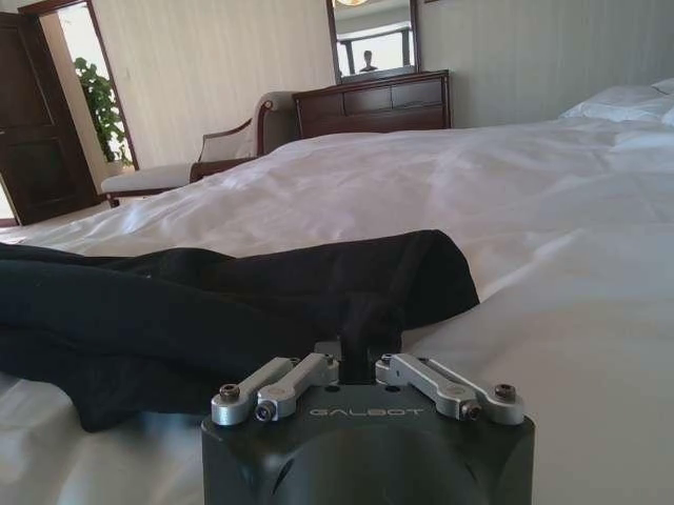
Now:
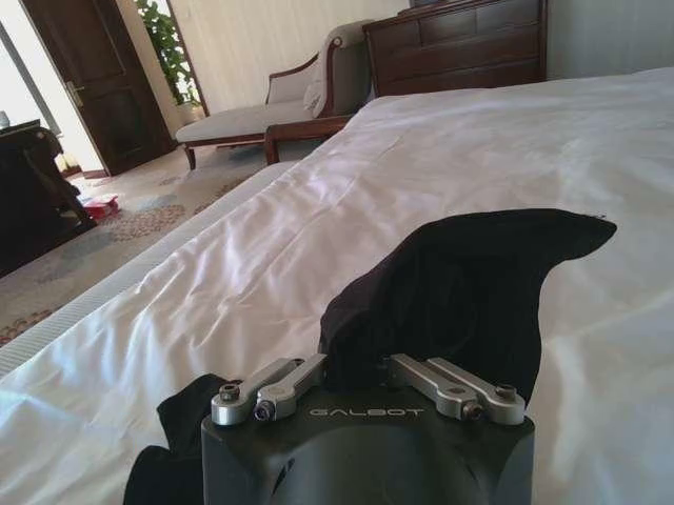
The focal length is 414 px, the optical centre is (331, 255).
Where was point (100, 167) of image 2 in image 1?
[10, 216]
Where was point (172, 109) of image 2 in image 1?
[100, 165]
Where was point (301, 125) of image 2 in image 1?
[226, 162]
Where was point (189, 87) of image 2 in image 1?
[121, 146]
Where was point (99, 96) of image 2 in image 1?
[20, 143]
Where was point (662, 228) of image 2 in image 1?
[508, 179]
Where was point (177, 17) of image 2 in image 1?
[116, 79]
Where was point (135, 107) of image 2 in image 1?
[60, 159]
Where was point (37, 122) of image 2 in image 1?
out of view
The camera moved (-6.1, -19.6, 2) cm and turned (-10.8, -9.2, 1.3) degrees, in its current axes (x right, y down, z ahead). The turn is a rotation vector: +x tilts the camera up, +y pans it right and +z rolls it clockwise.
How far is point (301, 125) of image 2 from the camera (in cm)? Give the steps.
Same point in image 1: (226, 162)
Lens distortion: small
Corrected for the turn = (226, 162) rotated by (10.8, 9.2, -1.3) degrees = (287, 81)
Shift in y = 81 - 125 = -44 px
Pixels from centre = 81 - 255 = -174 px
Depth = (focal length · move down - pixels from centre · move ahead) / shift = (414 · (-19.6) - (-174) · 2) / (-44) = (-8114.4 - (-348)) / (-44) = -7766.4 / (-44) = 176.5 cm
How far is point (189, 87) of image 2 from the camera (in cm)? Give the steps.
Same point in image 1: (121, 146)
Lens distortion: small
Corrected for the turn = (121, 146) rotated by (10.8, 9.2, -1.3) degrees = (185, 72)
Shift in y = 72 - 87 = -15 px
Pixels from centre = 72 - 255 = -183 px
Depth = (focal length · move down - pixels from centre · move ahead) / shift = (414 · (-19.6) - (-183) · 2) / (-15) = (-8114.4 - (-366)) / (-15) = -7748.4 / (-15) = 516.6 cm
